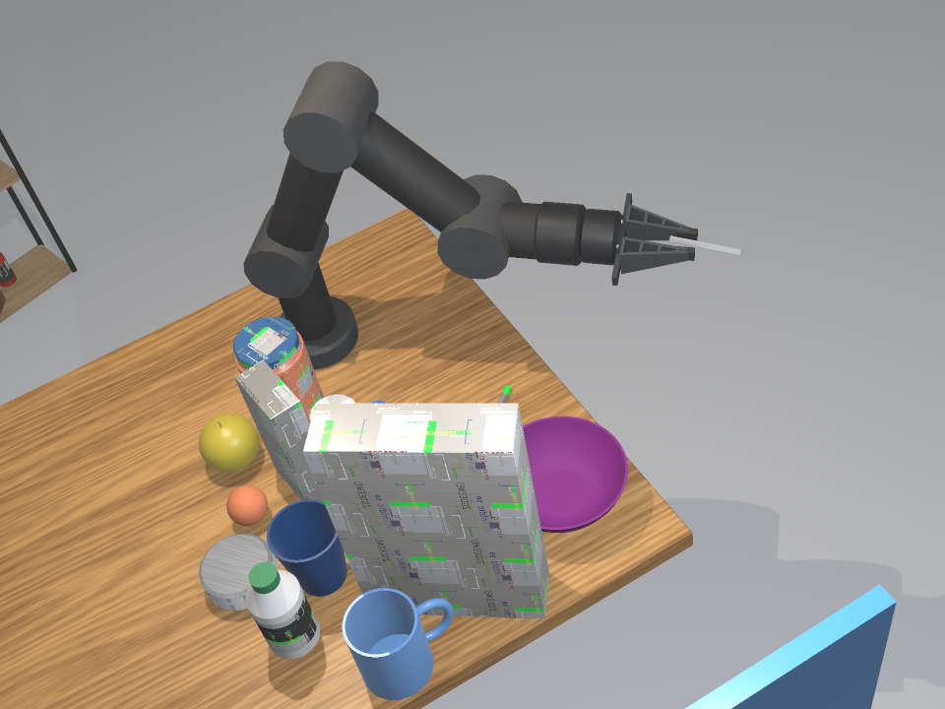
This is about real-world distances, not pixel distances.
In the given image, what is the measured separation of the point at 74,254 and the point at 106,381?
169.8cm

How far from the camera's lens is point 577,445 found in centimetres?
140.7

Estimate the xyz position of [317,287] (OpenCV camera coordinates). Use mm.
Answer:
(-195, -85, 1507)

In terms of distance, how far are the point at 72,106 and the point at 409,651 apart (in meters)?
2.911

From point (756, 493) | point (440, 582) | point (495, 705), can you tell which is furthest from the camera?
point (756, 493)

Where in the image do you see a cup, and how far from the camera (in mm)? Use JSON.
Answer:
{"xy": [306, 540], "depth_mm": 1356}

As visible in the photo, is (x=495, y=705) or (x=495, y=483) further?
(x=495, y=705)

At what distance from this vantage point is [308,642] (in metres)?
1.290

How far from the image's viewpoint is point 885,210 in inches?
112.67

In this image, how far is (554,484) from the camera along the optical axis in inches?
54.86

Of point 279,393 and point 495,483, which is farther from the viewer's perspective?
point 279,393

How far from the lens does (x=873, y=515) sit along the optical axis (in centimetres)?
232.1

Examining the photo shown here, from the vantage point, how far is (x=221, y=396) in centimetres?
156.6

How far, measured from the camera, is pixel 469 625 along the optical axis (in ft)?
4.242

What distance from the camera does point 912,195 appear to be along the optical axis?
2882mm

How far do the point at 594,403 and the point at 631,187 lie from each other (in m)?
0.705

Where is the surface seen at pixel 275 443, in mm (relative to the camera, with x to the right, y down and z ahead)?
(-224, 101, 1359)

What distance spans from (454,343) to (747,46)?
2.138m
